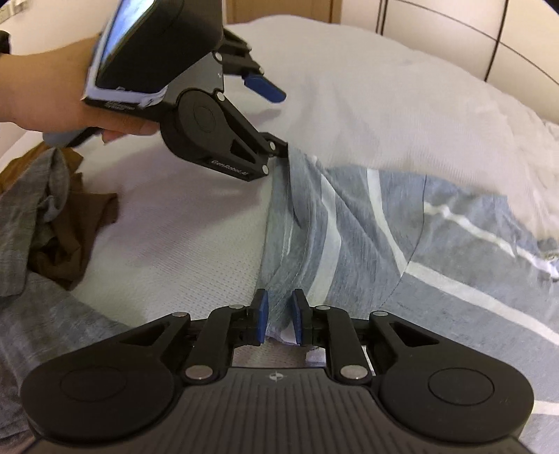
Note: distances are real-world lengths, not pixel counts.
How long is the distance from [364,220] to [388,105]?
0.194 metres

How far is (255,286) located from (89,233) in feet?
0.486

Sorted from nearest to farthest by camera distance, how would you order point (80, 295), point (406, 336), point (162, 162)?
point (406, 336)
point (80, 295)
point (162, 162)

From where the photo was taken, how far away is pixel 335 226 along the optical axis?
18.1cm

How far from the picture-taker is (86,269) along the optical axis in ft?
0.545

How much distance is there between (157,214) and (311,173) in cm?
13.0

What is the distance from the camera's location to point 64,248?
164 millimetres

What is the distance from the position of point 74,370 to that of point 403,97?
0.425 metres

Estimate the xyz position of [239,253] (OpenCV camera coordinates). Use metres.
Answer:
(-0.025, 0.011, 0.176)

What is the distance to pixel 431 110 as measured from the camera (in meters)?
0.295

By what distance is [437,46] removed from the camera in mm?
1017

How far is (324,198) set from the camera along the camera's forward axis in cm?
19.2

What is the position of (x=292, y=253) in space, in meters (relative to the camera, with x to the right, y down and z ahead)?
(0.011, 0.011, 0.172)

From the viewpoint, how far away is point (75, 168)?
0.236 meters

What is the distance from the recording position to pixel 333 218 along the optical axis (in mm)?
184

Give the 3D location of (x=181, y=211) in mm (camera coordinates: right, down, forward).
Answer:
(-76, -21, 196)

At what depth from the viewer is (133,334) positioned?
69 mm

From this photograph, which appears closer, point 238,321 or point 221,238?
point 238,321

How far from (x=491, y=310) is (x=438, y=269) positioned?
0.063 meters

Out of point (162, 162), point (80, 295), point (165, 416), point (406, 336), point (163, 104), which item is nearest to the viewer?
point (165, 416)

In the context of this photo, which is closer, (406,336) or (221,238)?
(406,336)

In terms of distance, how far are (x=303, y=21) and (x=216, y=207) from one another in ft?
2.683
